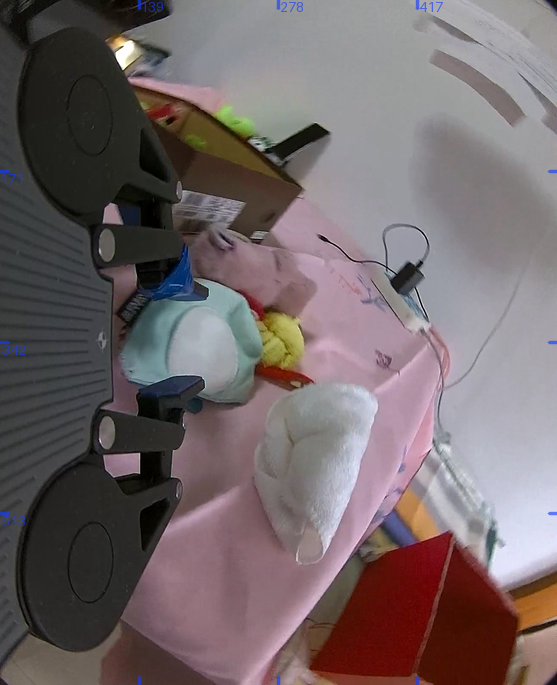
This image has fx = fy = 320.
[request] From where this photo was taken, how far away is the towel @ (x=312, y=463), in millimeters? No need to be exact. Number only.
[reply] 186
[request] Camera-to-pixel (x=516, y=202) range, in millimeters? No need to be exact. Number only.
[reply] 541
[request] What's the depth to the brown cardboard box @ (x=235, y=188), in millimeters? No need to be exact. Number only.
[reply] 322
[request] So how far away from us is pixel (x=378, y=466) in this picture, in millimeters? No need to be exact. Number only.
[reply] 294
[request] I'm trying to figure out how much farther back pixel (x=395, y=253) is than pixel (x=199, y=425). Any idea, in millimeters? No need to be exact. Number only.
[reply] 540
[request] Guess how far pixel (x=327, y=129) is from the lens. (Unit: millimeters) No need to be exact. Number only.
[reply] 756
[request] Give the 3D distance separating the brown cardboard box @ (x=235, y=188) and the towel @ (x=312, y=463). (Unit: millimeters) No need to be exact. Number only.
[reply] 288
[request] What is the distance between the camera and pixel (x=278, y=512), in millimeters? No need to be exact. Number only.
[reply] 186
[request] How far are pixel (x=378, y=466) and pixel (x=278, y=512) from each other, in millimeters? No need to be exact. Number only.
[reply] 150
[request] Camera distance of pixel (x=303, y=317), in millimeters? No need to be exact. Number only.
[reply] 390
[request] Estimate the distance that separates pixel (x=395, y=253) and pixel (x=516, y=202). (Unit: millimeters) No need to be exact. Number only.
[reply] 355
